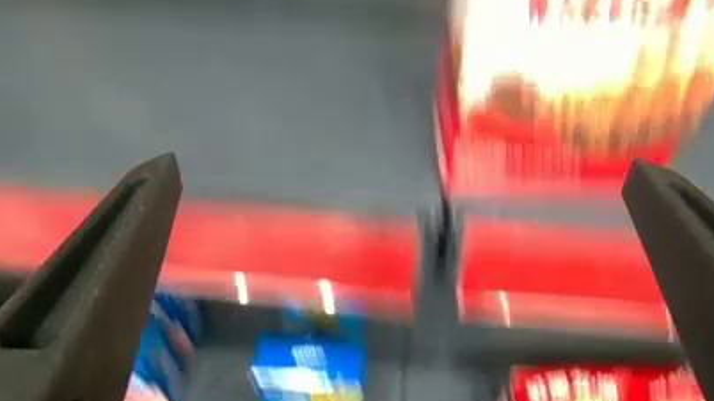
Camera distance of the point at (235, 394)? 62.2 cm, roughly.
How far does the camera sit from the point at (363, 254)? It's roughly 26.8 cm from the lens.
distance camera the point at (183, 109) The depth is 31.0 cm.
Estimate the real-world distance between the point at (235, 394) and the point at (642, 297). 47.2 cm or so.
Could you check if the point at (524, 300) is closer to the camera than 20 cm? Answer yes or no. No.
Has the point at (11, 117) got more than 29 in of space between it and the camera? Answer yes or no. No.
